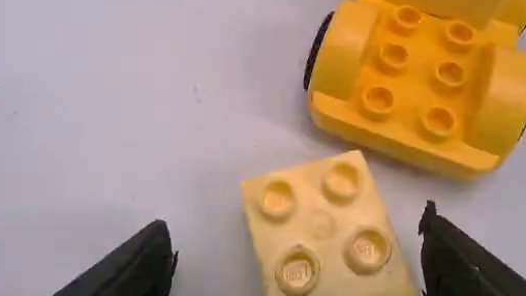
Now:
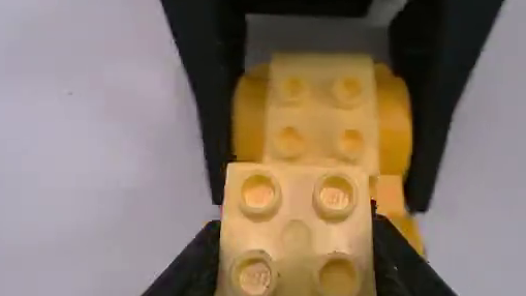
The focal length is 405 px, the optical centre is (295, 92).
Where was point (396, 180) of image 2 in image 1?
moved
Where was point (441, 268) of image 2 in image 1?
out of view
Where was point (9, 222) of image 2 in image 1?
[148, 2]
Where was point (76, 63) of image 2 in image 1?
out of view
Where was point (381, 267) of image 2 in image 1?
on the gripper
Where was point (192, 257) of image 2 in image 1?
on the gripper
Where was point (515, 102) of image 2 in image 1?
out of view
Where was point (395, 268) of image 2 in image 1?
on the gripper
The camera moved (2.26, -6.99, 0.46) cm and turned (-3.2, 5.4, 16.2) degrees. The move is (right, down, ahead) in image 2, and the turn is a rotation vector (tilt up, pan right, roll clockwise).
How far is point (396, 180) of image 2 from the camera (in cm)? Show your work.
In image 1: it moved, so can't triangulate
Estimated depth ~ 11.7 cm
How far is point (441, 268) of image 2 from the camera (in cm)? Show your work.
In image 1: out of view, so can't triangulate
Estimated depth ~ 13.1 cm
